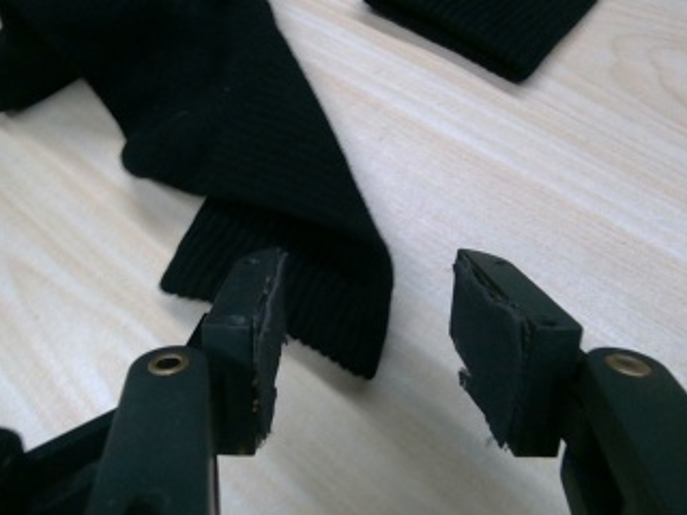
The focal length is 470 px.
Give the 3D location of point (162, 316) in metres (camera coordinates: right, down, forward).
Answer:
(-0.056, 0.018, 0.141)

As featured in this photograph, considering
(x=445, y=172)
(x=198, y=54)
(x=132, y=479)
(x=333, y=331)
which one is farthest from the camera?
(x=198, y=54)

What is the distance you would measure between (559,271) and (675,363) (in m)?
0.037

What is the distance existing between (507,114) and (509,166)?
0.021m

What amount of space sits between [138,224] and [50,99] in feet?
0.249

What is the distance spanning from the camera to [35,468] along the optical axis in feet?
0.184

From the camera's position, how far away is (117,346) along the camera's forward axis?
0.139 metres

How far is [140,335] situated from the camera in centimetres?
14.0

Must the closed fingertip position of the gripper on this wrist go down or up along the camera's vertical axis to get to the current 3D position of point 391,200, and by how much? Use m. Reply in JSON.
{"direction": "up", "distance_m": 0.025}

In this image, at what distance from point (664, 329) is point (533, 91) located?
0.087 meters

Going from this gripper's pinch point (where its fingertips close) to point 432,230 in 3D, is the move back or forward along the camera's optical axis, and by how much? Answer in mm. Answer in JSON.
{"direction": "forward", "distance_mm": 34}

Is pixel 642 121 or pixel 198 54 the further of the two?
pixel 198 54

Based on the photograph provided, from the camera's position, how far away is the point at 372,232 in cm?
12.9

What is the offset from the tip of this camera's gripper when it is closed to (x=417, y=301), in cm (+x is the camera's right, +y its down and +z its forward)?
(1.7, 0.6, 2.5)

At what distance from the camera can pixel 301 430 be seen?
0.413 feet

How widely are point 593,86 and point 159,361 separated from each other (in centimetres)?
16.5

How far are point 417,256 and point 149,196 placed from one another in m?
0.094

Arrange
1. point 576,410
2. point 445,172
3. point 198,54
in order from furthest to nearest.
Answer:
point 198,54
point 445,172
point 576,410

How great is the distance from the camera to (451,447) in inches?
4.78

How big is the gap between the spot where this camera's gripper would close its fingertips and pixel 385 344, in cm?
2.9

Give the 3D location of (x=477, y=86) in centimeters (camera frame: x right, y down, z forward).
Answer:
(4.7, -6.0, 16.6)

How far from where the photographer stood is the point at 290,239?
137mm

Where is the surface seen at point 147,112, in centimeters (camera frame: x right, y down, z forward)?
(-7.3, -5.4, 17.1)

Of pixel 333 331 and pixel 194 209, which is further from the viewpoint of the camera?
pixel 194 209

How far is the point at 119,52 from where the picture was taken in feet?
0.575

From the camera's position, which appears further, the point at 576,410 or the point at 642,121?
the point at 642,121

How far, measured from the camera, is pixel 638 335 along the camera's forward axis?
12.9 centimetres
